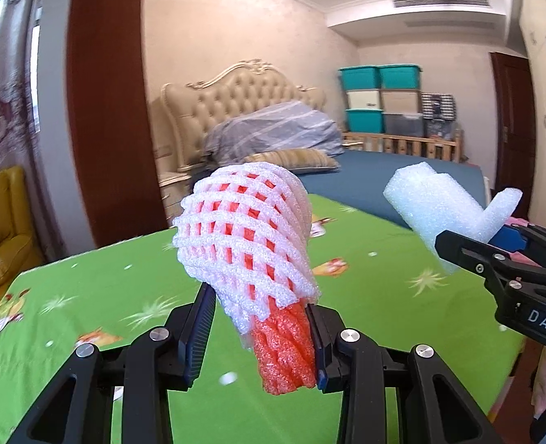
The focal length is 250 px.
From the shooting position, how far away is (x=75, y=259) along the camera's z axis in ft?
1.39

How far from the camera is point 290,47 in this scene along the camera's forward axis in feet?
8.45

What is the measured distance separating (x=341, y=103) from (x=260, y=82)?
1.66 metres

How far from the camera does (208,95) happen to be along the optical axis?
1934 millimetres

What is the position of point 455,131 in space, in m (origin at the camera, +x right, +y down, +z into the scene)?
(2.262, -1.104, 2.365)

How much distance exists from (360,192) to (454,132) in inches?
96.31

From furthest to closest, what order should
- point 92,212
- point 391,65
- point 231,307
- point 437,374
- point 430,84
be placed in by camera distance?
point 430,84, point 391,65, point 92,212, point 231,307, point 437,374

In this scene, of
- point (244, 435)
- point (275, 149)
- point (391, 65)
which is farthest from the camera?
point (391, 65)

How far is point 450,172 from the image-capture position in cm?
144.6

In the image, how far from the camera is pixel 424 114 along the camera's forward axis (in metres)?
2.56

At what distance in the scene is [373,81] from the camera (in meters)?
2.87

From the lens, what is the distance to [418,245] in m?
0.39

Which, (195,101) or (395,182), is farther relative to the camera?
(195,101)

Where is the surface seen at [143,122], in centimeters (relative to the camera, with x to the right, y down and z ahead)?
(-40.8, -31.8, 68.6)

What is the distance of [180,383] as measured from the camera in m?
0.06

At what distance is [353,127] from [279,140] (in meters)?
2.05

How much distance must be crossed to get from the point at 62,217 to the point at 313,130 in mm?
1989

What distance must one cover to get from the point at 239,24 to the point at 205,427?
2962mm

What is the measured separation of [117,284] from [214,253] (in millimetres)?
351

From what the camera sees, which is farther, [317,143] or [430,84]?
[430,84]

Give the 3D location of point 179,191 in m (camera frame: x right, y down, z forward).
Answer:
(-0.658, -0.215, 1.694)

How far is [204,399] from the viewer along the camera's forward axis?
17.4cm

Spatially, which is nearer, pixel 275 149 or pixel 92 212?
pixel 92 212
